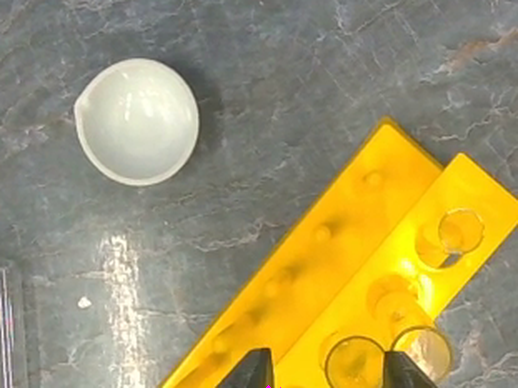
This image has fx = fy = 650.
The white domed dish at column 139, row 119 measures 2.6 inches across.
